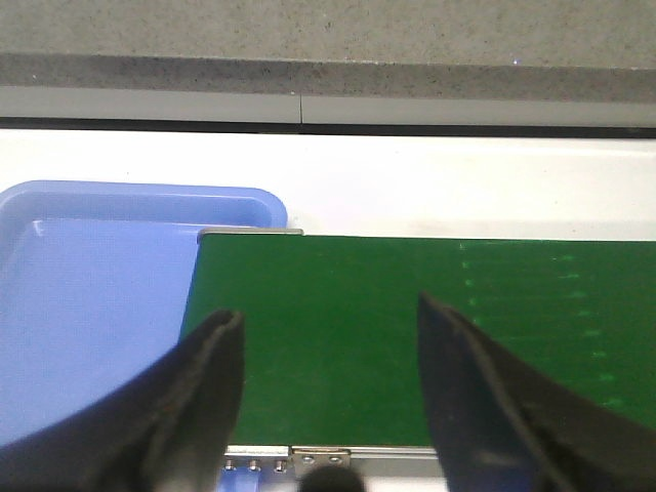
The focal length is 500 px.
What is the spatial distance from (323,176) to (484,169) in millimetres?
164

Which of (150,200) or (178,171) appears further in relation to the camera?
(178,171)

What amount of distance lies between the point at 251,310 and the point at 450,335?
0.821 ft

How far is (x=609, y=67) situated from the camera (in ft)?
1.519

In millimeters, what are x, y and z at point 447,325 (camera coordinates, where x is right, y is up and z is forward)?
(24, -21, 104)

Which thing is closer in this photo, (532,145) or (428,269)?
(428,269)

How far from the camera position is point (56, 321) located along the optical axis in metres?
0.400

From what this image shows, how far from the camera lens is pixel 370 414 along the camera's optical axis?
293 millimetres

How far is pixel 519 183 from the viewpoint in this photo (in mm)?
500

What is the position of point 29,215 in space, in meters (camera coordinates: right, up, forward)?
(-0.267, 0.007, 0.451)

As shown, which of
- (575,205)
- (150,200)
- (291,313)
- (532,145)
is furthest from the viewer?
(532,145)

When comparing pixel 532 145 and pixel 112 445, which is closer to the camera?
pixel 112 445

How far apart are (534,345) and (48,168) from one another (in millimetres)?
466

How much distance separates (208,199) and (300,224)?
0.283ft

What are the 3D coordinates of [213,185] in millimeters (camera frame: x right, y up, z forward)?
(-113, 38, 493)

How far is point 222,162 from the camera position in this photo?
0.514 meters

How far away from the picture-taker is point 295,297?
1.122 ft

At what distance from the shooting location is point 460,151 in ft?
1.731

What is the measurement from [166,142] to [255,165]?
0.328ft

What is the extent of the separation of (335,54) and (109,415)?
1.443 feet

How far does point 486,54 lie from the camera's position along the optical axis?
47.1 cm

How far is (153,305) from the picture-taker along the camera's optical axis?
16.09 inches

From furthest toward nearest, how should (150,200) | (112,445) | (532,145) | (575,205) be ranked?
1. (532,145)
2. (575,205)
3. (150,200)
4. (112,445)
